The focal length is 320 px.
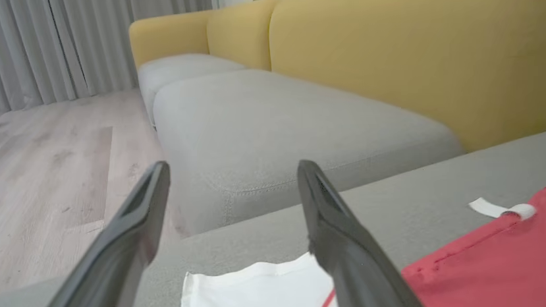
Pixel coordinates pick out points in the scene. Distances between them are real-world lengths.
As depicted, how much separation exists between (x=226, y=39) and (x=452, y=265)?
210.1cm

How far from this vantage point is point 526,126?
27.27 inches

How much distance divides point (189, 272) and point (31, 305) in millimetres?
164

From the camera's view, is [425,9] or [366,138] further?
[425,9]

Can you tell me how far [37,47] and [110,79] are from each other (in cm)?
72.6

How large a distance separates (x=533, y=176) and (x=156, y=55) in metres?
2.58

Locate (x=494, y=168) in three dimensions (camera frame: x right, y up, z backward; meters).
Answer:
(0.297, -0.021, -0.466)

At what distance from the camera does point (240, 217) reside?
53.1 cm

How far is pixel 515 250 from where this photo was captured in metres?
0.30

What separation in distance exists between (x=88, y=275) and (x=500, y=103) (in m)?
0.81

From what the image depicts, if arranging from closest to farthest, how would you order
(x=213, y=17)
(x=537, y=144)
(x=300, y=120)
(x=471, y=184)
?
1. (x=471, y=184)
2. (x=537, y=144)
3. (x=300, y=120)
4. (x=213, y=17)

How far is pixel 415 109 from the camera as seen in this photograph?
2.816 feet

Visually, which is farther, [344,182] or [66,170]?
[66,170]

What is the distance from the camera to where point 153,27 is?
8.027ft

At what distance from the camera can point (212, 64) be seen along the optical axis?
1.78m

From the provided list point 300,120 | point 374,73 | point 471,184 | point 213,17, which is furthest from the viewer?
point 213,17

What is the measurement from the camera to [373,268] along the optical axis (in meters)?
0.07

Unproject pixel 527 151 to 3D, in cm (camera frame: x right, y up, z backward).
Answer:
(38.0, 0.3, -52.0)

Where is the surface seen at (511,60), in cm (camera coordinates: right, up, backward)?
(45.3, 17.8, -65.5)

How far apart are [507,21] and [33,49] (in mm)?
3541

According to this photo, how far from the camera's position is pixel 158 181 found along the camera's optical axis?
3.55 inches

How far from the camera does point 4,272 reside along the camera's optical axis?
82.9 centimetres

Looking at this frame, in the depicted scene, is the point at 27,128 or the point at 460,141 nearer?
the point at 460,141
